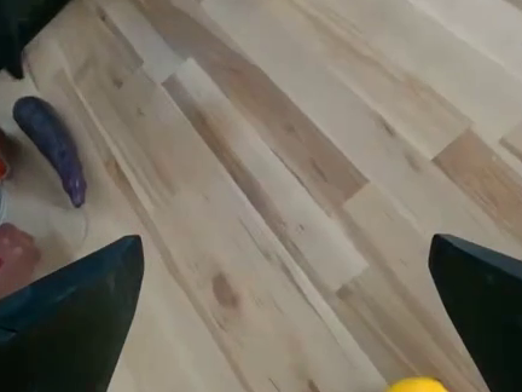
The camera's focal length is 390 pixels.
In this picture, how far from the camera is the yellow lemon? Give it in mm.
Answer:
243
Find the true width of the purple eggplant. Give it in mm.
Answer:
34
How far off is the purple eggplant from whoever took this picture? Give it in mm.
Answer:
434
